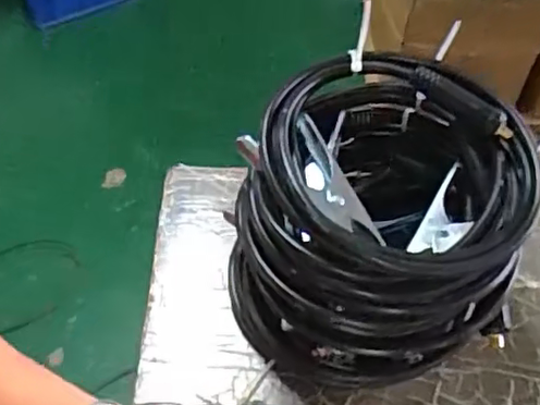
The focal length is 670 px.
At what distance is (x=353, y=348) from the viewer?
46.5cm

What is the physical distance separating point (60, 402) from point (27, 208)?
1403 mm

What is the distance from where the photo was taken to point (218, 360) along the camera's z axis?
544mm

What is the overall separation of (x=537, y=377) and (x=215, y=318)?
0.26m

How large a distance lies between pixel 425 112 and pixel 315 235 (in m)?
0.17

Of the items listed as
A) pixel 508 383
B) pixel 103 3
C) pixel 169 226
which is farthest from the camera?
pixel 103 3

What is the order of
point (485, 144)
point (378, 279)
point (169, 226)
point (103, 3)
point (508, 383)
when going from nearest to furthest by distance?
point (378, 279) → point (485, 144) → point (508, 383) → point (169, 226) → point (103, 3)

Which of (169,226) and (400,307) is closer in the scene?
(400,307)

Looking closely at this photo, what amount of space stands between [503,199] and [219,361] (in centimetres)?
25.3

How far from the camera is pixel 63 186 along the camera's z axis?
1.63 metres

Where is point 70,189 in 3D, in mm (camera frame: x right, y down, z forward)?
(-488, -31, 1619)

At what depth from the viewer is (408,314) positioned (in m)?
0.44

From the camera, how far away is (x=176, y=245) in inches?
24.15

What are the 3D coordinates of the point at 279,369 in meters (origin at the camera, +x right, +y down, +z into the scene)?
(0.007, 0.134, 0.539)

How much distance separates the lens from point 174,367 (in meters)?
0.54

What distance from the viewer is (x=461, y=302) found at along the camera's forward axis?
1.444 feet

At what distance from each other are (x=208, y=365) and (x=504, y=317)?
0.752 ft

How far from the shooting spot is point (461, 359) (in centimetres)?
54.5

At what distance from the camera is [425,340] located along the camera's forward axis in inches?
18.28

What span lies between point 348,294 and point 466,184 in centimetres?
13.6

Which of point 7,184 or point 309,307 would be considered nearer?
point 309,307

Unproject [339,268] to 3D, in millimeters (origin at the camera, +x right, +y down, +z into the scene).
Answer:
(44, 42, 433)

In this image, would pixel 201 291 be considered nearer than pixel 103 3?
Yes
